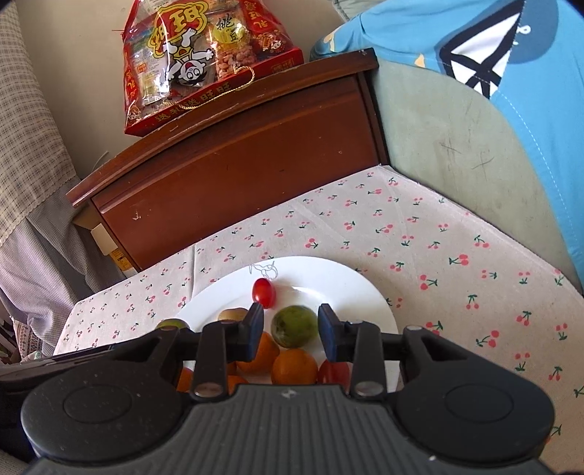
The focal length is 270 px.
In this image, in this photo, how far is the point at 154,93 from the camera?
446 millimetres

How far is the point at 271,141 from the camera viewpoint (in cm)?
34.5

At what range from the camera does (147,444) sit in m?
0.035

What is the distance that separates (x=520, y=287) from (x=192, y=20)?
1.999 feet

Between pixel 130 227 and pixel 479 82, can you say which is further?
pixel 130 227

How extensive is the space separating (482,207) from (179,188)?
37.0 centimetres

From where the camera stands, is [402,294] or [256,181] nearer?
[402,294]

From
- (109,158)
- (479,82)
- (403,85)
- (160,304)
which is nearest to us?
(479,82)

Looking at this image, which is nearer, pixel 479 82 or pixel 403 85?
pixel 479 82

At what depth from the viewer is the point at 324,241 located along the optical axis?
28.1 cm

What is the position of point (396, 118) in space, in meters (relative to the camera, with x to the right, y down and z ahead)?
(0.135, -0.155, 0.311)

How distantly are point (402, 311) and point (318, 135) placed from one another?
0.258 meters

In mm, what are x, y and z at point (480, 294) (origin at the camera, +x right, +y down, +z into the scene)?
(138, 40, 161)

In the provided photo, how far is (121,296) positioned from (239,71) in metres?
0.437

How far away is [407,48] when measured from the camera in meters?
0.202

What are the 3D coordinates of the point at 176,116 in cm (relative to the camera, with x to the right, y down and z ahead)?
(-24.4, -25.8, 50.0)

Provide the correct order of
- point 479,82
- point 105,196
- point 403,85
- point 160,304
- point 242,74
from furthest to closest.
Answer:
point 242,74 > point 105,196 > point 160,304 > point 403,85 > point 479,82

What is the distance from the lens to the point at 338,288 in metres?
0.208

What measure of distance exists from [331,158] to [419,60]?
19.3cm

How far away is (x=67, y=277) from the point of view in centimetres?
44.4

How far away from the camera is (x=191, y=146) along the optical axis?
0.328 m

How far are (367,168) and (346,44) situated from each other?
7.84 inches

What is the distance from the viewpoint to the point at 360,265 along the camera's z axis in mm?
235
